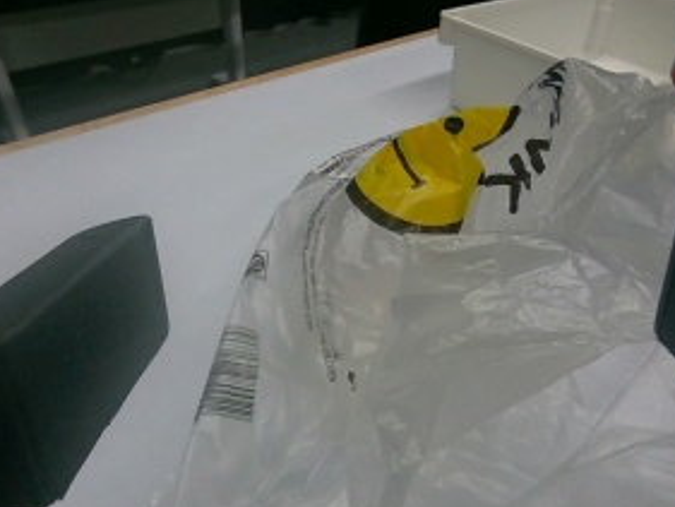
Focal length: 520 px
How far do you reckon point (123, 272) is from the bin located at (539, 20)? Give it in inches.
Approx. 21.7 inches
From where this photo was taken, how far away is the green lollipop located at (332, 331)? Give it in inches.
I can't answer that: there isn't a green lollipop in the photo.
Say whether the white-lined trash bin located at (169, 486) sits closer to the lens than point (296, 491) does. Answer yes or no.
This image doesn't seem to have a white-lined trash bin in it.
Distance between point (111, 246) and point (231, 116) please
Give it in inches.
Approx. 15.4 inches
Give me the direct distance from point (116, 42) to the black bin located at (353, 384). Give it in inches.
I don't see the black bin anywhere in the frame.
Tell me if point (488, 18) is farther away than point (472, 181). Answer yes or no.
Yes
